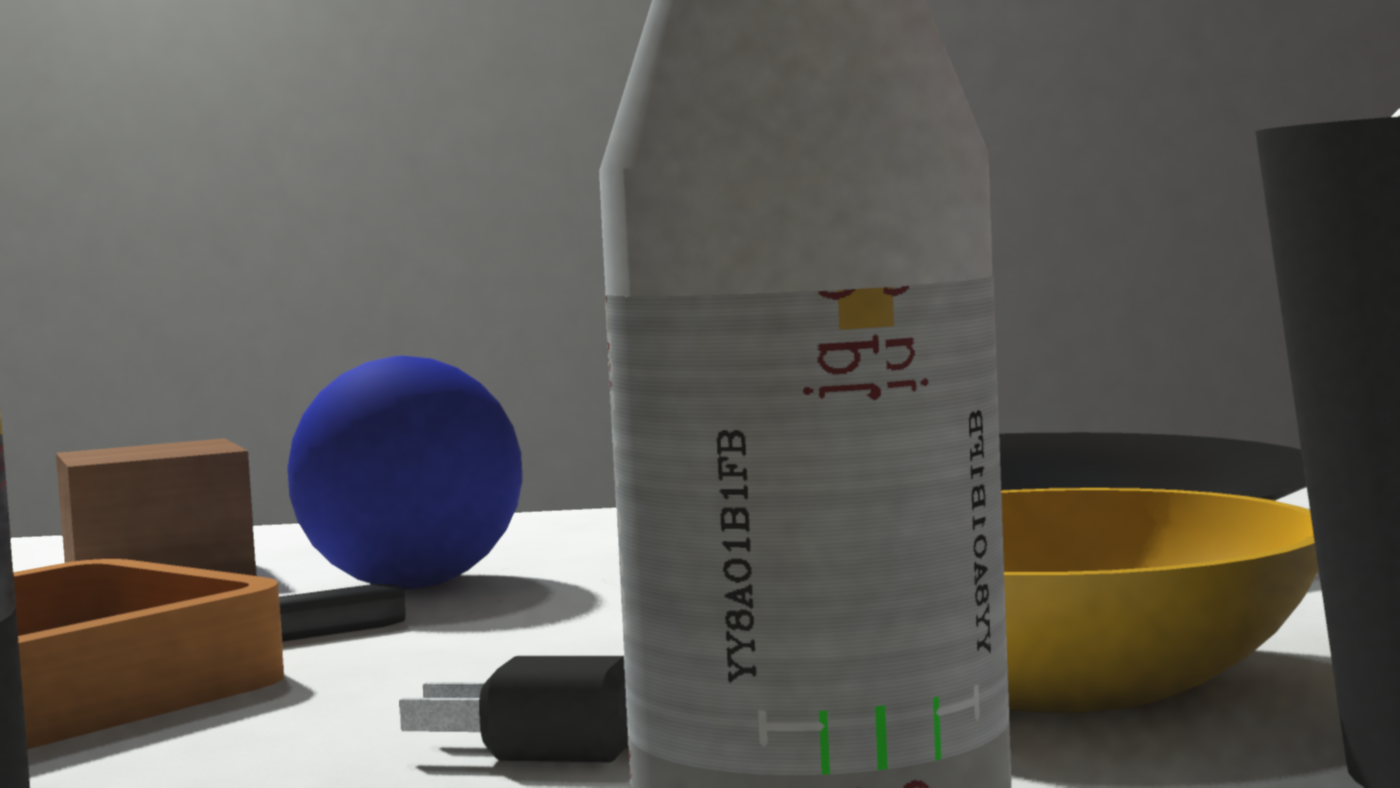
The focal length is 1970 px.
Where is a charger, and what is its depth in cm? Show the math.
Location: (533, 709)
Opposite edges: (514, 656), (514, 760)
Size in the image = 760 - 656 = 104 px
Real size ≈ 2.0 cm
Depth = focal length * real size / size in the image = 1970 * 2.0 / 104 = 37.9 cm
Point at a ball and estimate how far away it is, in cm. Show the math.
Location: (404, 472)
Opposite edges: (290, 454), (520, 489)
Size in the image = sqrt((520 - 290)^2 + (489 - 454)^2) = 233 px
Real size ≈ 6.5 cm
Depth = focal length * real size / size in the image = 1970 * 6.5 / 233 = 55.0 cm
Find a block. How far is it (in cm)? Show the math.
Location: (159, 505)
Opposite edges: (61, 519), (251, 506)
Size in the image = sqrt((251 - 61)^2 + (519 - 506)^2) = 190 px
Real size ≈ 5.5 cm
Depth = focal length * real size / size in the image = 1970 * 5.5 / 190 = 57.0 cm
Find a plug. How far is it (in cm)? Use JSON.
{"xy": [341, 610], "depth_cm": 50.3}
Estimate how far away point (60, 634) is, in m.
0.409
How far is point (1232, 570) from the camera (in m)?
0.365
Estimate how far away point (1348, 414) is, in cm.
31.8
